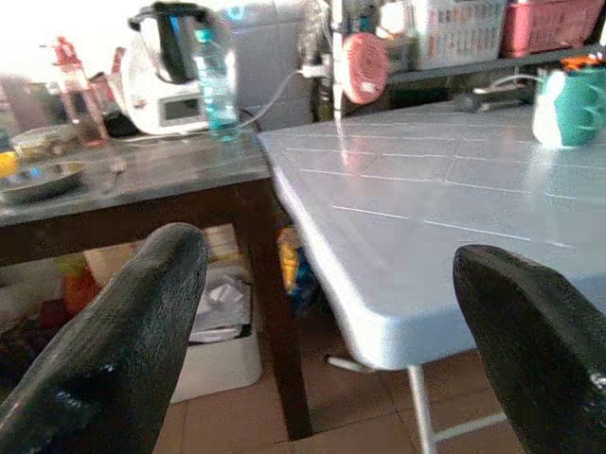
(1) Give me the depth of point x=132, y=355. Answer in m. Digits only.
Solution: 0.06
(2) Give me the depth of point x=102, y=18. Answer in m. Digits only.
Solution: 1.11
(3) Give me the depth of point x=84, y=135. Answer in m. Digits only.
Solution: 1.06
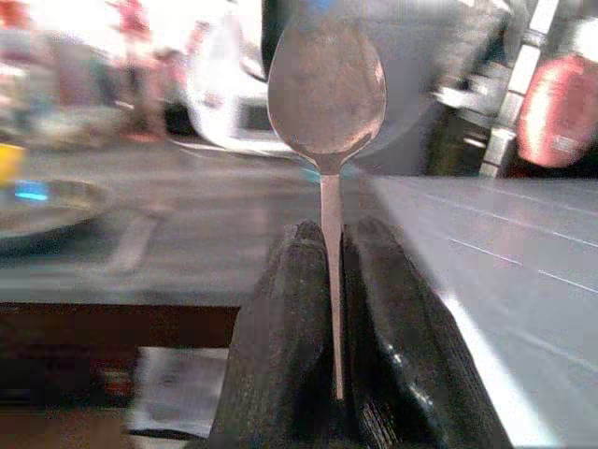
(4) Give me the depth of point x=277, y=195. Answer in m. Digits only.
Solution: 0.51
(5) Give me the depth of point x=31, y=184. Answer in m. Digits only.
Solution: 0.42
(6) Give me the depth of point x=509, y=83. Answer in m. Digits only.
Solution: 0.61
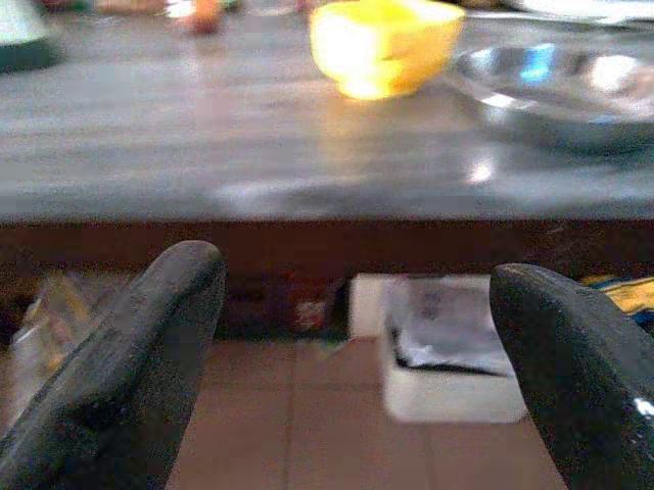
(7) Give me the depth of point x=5, y=146. Answer in m. Digits only.
Solution: 0.24
(8) Give me the depth of point x=357, y=366. Answer in m. Digits only.
Solution: 0.97
(9) Give me the depth of point x=575, y=342. Answer in m. Digits only.
Solution: 0.07
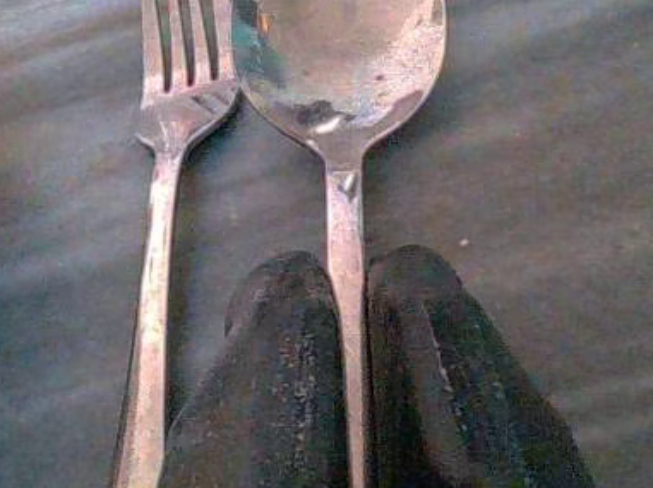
(10) Give me the depth of point x=84, y=329. Answer in m. Digits only.
Solution: 0.12
(11) Give me the depth of point x=110, y=471. Answer in m. Digits only.
Solution: 0.10
(12) Give me the depth of point x=369, y=119. Answer in m. Digits only.
Solution: 0.12
